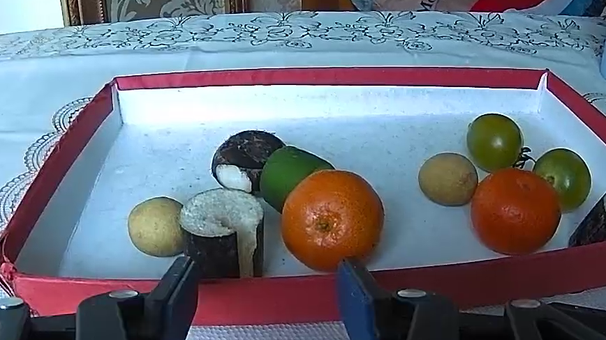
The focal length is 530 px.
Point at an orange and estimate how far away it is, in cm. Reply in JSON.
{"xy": [334, 213], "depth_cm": 20.8}
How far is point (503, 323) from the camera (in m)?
0.09
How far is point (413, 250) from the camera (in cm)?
23.5
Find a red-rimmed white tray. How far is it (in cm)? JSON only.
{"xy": [147, 137], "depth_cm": 33.7}
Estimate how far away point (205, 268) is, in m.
0.20
